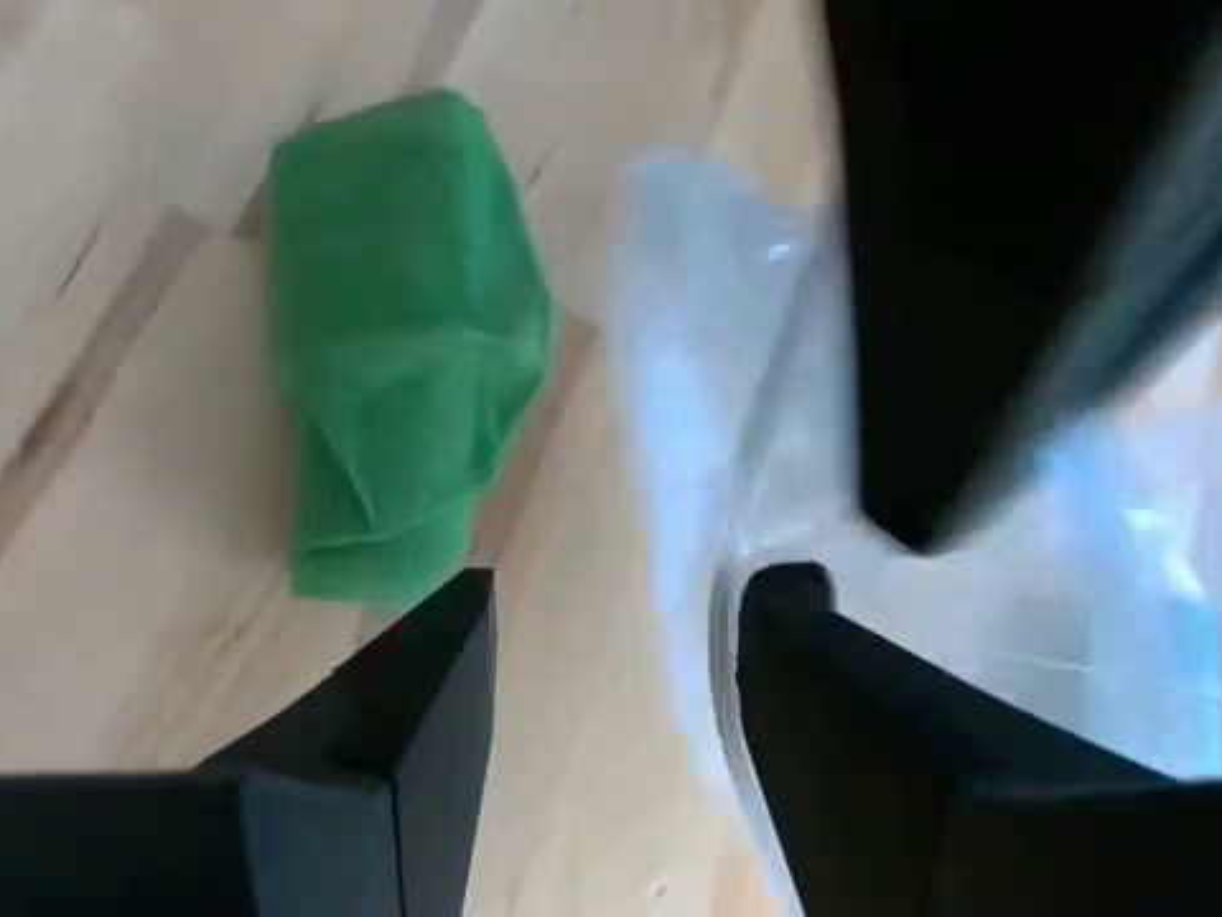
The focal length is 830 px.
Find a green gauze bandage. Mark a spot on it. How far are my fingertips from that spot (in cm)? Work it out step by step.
Where the fingertips would meet: at (617, 602), depth ≈ 10.9 cm
Green gauze bandage: at (413, 304), depth ≈ 18.1 cm
Forward = object depth − fingertip depth = 18.1 − 10.9 = 7.2 cm
Right of the fingertips ≈ -3.8 cm
Down from the fingertips ≈ -5.3 cm
Distance = √(forward² + right² + down²) = √(7.2² + (-3.8)² + (-5.3)²) = 9.7 cm
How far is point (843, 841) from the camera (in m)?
0.074
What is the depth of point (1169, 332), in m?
0.074
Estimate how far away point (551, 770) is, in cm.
22.5
